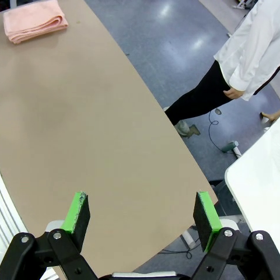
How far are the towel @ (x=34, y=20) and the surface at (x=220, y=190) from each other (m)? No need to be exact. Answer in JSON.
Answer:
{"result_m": 1.46}
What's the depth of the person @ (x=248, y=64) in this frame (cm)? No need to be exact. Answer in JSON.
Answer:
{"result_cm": 81}
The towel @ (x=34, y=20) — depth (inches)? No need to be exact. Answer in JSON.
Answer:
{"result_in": 28}
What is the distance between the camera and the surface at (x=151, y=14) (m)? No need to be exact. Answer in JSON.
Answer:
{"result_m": 2.36}
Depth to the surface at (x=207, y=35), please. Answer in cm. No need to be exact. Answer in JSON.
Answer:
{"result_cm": 260}
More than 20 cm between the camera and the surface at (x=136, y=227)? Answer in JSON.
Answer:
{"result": true}
